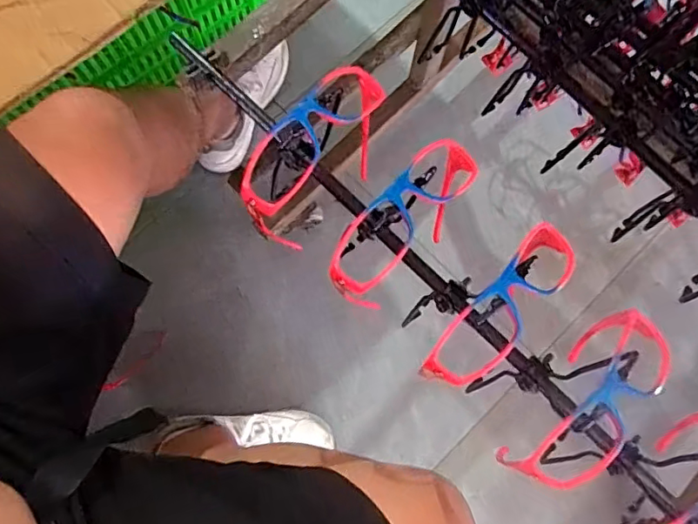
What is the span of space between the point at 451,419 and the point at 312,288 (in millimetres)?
282

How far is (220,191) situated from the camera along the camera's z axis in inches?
34.35

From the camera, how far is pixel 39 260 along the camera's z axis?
44.3cm

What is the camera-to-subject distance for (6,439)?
1.346ft

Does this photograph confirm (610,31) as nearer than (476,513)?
Yes

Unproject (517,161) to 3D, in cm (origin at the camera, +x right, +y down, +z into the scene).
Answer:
(27.5, -16.4, 89.4)

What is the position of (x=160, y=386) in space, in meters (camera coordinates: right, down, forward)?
(-0.275, 0.181, 0.797)

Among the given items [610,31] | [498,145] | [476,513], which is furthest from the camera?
[498,145]

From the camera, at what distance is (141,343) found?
0.807 meters

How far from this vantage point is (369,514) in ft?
1.350

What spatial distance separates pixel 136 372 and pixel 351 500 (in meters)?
0.488

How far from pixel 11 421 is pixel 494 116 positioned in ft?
2.587

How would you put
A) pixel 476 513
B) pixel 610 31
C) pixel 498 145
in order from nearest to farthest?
pixel 610 31 < pixel 476 513 < pixel 498 145

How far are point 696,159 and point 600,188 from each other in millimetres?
467

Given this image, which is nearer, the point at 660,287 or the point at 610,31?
the point at 610,31

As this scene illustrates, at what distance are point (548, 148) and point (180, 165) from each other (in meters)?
0.573

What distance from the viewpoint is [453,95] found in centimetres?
91.7

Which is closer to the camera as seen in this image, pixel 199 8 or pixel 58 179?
pixel 58 179

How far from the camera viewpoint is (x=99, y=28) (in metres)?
0.456

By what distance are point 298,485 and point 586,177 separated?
0.685m

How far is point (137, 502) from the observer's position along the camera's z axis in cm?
43.1

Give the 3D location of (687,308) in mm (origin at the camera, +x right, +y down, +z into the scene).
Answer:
(526, 72, 850)

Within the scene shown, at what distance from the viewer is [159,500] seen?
0.431m
